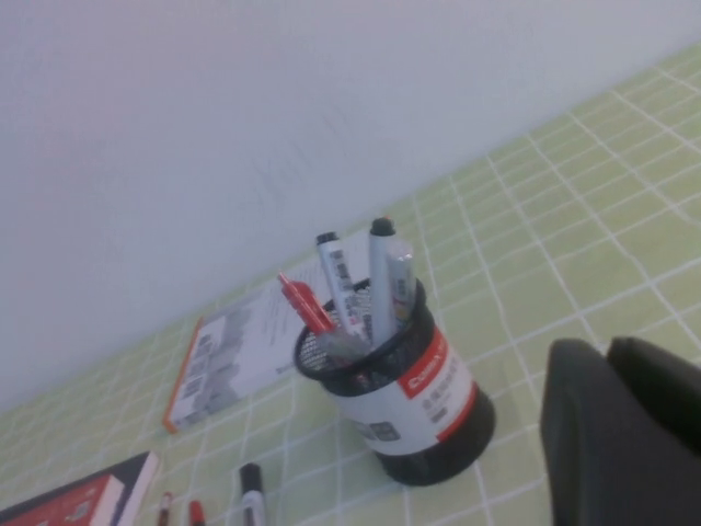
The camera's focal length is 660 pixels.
### Looking at this photo, what's the depth of the standing red pen at (x=305, y=308)?
16.2 inches.

### Who's closer to the camera, the surface at (x=78, y=255) or the surface at (x=549, y=204)?
The surface at (x=549, y=204).

### Straight-line distance, the surface at (x=219, y=176) to the standing red pen at (x=305, y=308)?
16.0 inches.

### The surface at (x=229, y=136) — depth?
29.6 inches.

### Which has the lower depth value, the surface at (x=668, y=98) or the surface at (x=226, y=173)?
The surface at (x=668, y=98).

### If I'm looking through this camera, how far away is the surface at (x=609, y=31)?
27.2 inches.

